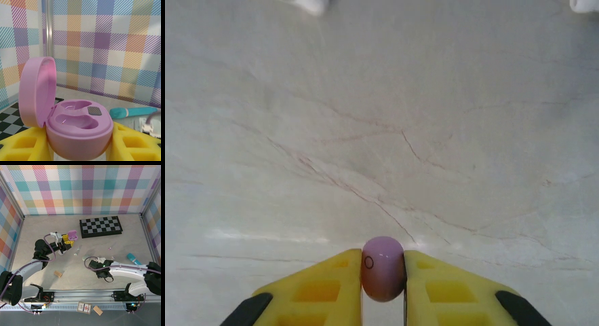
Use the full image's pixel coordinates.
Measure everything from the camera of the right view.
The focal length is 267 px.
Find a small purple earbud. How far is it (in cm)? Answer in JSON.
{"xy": [382, 267], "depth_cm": 8.1}
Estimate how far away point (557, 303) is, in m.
0.142
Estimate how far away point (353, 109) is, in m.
0.126
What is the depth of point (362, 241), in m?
0.134
